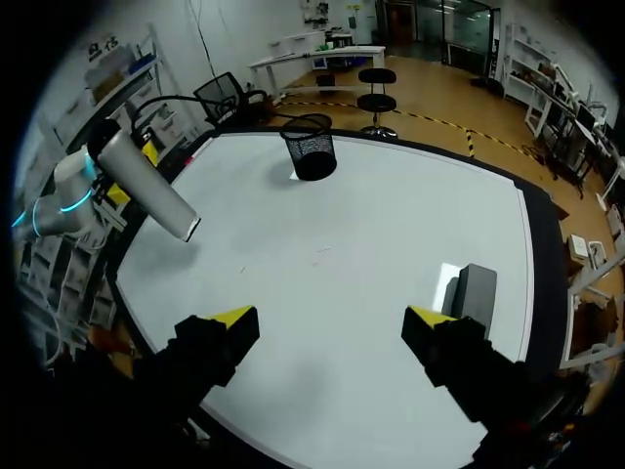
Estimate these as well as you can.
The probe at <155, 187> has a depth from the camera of 179 mm.
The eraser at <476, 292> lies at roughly 184 mm from the camera.
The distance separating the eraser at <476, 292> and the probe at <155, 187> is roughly 397 mm.
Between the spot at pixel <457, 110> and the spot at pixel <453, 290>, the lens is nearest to the spot at pixel <453, 290>.
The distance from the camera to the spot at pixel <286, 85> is 2953 mm.
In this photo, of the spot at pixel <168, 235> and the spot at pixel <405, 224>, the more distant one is the spot at pixel <168, 235>.
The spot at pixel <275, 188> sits 378 mm from the camera.
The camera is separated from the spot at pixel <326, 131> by 294 mm.
